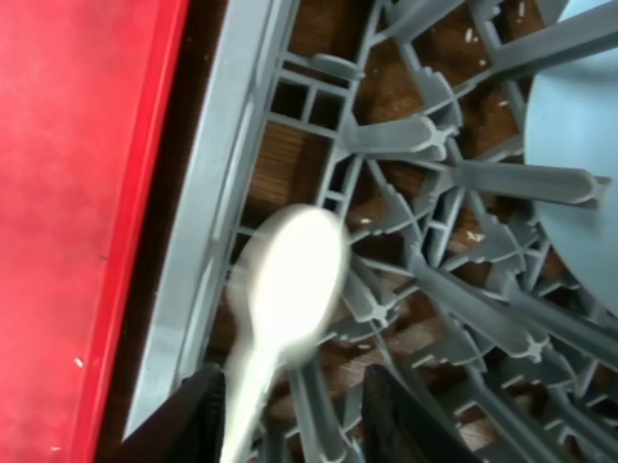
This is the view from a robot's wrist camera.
> Given the grey dishwasher rack at (206, 220) and point (28, 205), return the one closer to the camera.
The grey dishwasher rack at (206, 220)
> Is point (379, 436) or point (507, 371) the nearer one?
Point (379, 436)
> Roughly how much farther back than point (435, 117) is point (265, 404)?
41 mm
> How long would a straight line from point (379, 436) to the grey dishwasher rack at (206, 220) be?
63 mm
> Is it more than 400 mm from the camera to point (479, 138)? Answer yes or no.
No
> I'd like the distance from the camera to point (77, 347).
207 mm
